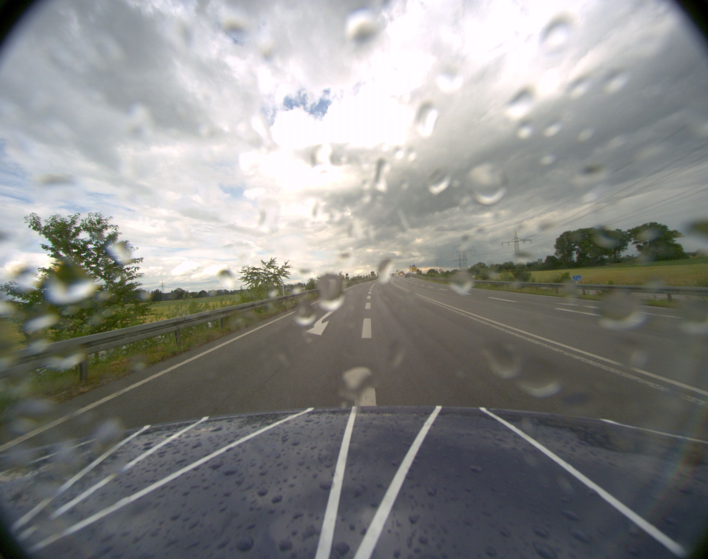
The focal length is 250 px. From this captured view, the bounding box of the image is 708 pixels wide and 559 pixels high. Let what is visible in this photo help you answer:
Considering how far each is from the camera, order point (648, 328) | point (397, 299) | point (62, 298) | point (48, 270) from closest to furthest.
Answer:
point (648, 328) → point (48, 270) → point (62, 298) → point (397, 299)

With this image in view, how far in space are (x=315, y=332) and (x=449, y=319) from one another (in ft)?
16.4

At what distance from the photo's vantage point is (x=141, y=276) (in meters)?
12.2

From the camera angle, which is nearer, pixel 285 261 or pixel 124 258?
pixel 124 258

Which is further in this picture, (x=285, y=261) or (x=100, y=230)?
(x=285, y=261)

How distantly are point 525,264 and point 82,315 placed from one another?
35335 millimetres

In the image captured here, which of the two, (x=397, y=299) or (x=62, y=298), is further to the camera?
(x=397, y=299)

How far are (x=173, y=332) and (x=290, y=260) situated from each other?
82.1 ft

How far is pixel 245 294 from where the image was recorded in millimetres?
21982

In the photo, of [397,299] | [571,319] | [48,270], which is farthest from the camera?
[397,299]

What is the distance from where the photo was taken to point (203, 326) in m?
6.93

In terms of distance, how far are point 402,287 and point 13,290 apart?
30007mm

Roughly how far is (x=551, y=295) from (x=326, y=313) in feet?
47.4

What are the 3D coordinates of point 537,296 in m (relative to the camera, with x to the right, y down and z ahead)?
(12.02, 0.92, 16.40)

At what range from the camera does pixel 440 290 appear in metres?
24.9

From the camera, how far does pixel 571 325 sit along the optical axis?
748 centimetres

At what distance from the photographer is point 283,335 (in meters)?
7.63

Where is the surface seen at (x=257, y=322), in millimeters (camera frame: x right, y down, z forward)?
(-4062, 1660, 10282)

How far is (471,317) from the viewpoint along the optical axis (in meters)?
9.54

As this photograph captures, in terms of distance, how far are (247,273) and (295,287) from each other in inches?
545

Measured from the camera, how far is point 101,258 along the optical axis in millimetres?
10580

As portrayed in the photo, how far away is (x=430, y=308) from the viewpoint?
1243 cm

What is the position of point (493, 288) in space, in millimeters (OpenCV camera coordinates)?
(13271, 573, 23799)
